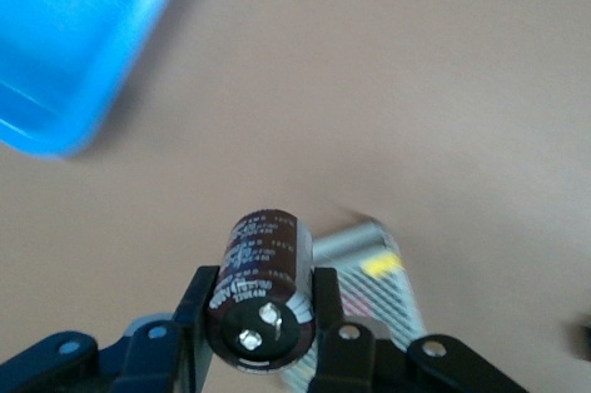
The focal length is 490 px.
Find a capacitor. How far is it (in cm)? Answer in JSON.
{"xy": [259, 318], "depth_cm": 13.4}
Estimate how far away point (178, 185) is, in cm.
34.5
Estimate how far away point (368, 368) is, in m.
0.103
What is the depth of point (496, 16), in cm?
33.4
